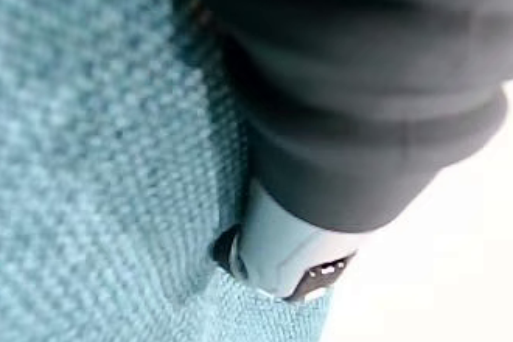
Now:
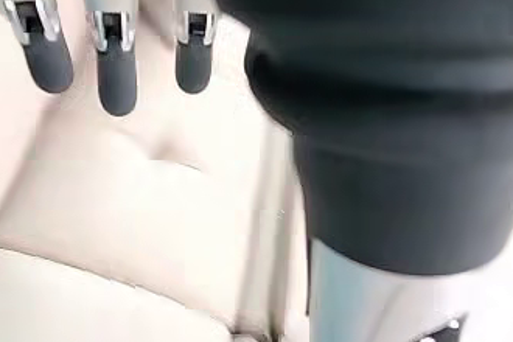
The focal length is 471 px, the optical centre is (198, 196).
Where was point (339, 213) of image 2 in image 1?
on the gripper
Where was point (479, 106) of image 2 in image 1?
moved
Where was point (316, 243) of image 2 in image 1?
on the gripper
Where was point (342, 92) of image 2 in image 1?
on the gripper
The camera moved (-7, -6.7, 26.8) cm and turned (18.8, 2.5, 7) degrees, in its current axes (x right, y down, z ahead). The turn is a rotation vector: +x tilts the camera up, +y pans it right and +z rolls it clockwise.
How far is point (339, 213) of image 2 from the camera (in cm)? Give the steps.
In image 1: it moves with the camera, so can't triangulate
Depth by eye ≈ 7.5 cm
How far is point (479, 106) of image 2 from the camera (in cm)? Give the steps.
In image 1: it moved, so can't triangulate
Depth by eye ≈ 6.1 cm
